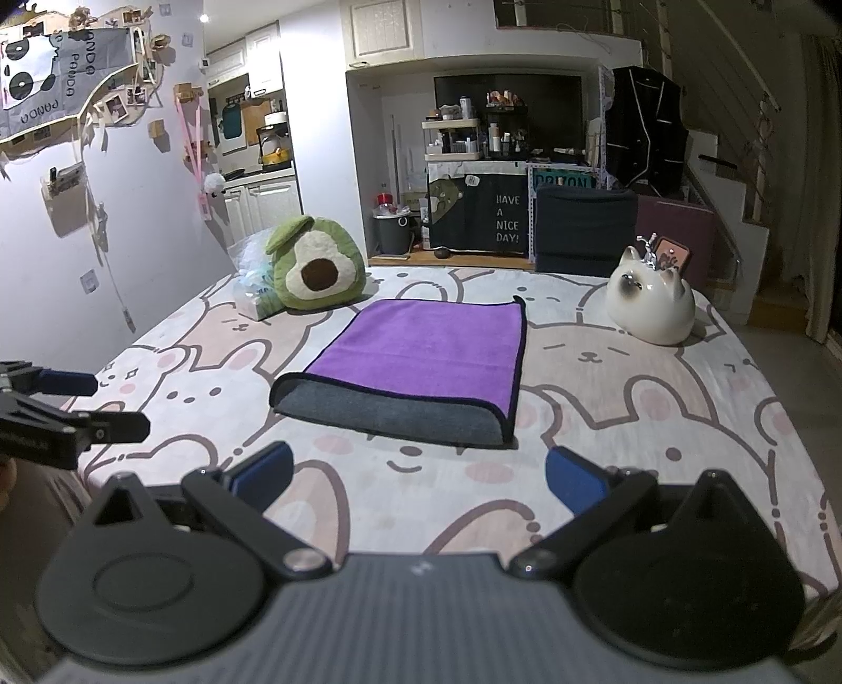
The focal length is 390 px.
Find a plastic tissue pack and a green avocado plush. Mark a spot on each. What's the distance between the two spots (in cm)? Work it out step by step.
Plastic tissue pack: at (256, 298), depth ≈ 68.9 cm
Green avocado plush: at (320, 267), depth ≈ 69.4 cm
Difference in the image plane ≈ 13.7 cm
Depth difference = 69.4 − 68.9 = 0.5 cm
Total distance = √(difference in the image plane² + depth difference²) = √(13.7² + 0.5²) = 13.7 cm
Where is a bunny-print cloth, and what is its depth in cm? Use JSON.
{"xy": [677, 412], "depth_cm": 40.9}
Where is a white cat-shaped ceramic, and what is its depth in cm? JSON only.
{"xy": [653, 305], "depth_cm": 51.3}
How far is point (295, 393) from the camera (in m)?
0.46
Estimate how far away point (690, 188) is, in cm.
165.0
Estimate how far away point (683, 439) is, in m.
0.37
